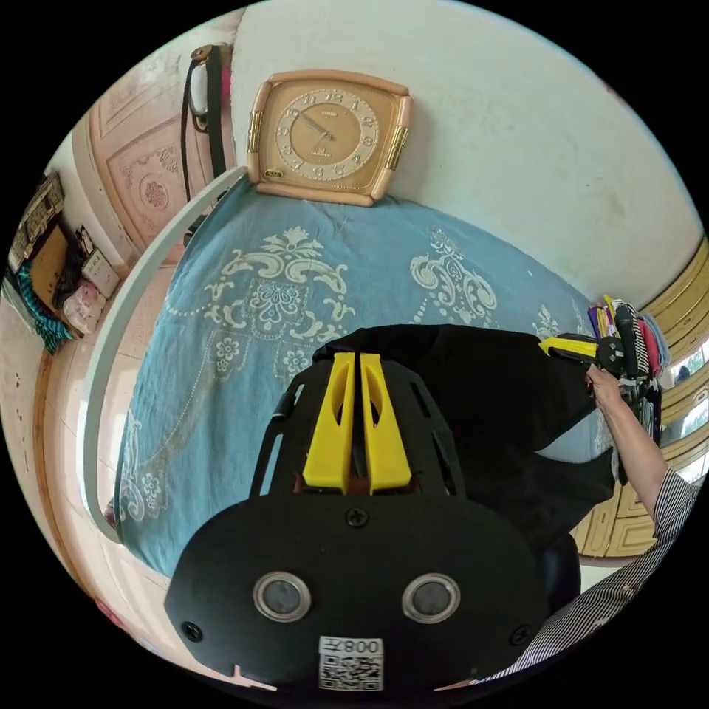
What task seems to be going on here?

Handling or folding black clothing

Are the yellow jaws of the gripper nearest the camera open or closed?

Closed or nearly closed

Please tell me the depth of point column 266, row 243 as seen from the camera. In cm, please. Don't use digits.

Thirty-four centimetres.

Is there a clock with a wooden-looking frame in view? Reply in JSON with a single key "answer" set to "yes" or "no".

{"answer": "yes"}

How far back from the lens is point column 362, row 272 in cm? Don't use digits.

Thirty-six centimetres.

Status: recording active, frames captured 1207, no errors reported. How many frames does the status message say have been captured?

1207 frames

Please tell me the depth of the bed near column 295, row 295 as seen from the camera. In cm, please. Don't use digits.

Thirty-two centimetres.

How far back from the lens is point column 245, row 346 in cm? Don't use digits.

Twenty-seven centimetres.

